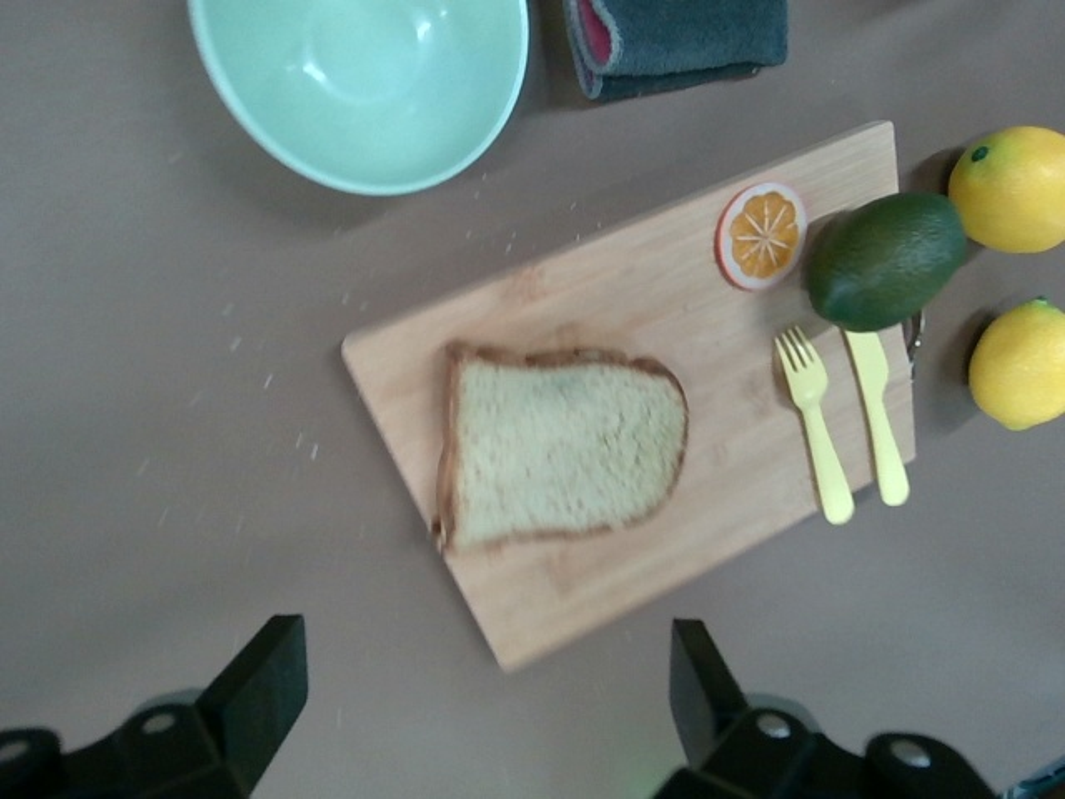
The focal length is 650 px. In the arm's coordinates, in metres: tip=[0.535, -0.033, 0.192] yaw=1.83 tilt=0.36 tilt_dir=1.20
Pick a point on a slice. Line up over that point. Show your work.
Slice: pixel (561, 445)
Spot straight below the gripper: (405, 406)
Error right in the image ≈ 0.085 m
Error up in the image ≈ -0.031 m
Image right, in the arm's axes = (cos(yaw), sin(yaw)) = (cos(1.83), sin(1.83)) = (-0.256, 0.967)
Image up, in the arm's axes = (-sin(yaw), cos(yaw)) = (-0.967, -0.256)
Move = error right × image right + error up × image up = 0.085 × (-0.256, 0.967) + (-0.031) × (-0.967, -0.256) = (0.008, 0.090) m
Goal = tip + move = (0.535, -0.033) + (0.008, 0.090) = (0.543, 0.057) m
Distance to move = √(0.008² + 0.090²) = 0.090 m
Lined up before moving (within 0.02 m)? 0.090 ≥ 0.02, so no
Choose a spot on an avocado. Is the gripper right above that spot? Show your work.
Avocado: pixel (886, 258)
Spot straight below the gripper: (405, 406)
Error right in the image ≈ 0.239 m
Error up in the image ≈ 0.072 m
Image right, in the arm's axes = (cos(yaw), sin(yaw)) = (cos(1.83), sin(1.83)) = (-0.256, 0.967)
Image up, in the arm's axes = (-sin(yaw), cos(yaw)) = (-0.967, -0.256)
Move = error right × image right + error up × image up = 0.239 × (-0.256, 0.967) + 0.072 × (-0.967, -0.256) = (-0.131, 0.213) m
Goal = tip + move = (0.535, -0.033) + (-0.131, 0.213) = (0.404, 0.180) m
Distance to move = √((-0.131)² + 0.213²) = 0.250 m
Lined up (within 0.02 m)? 0.250 ≥ 0.02, so no
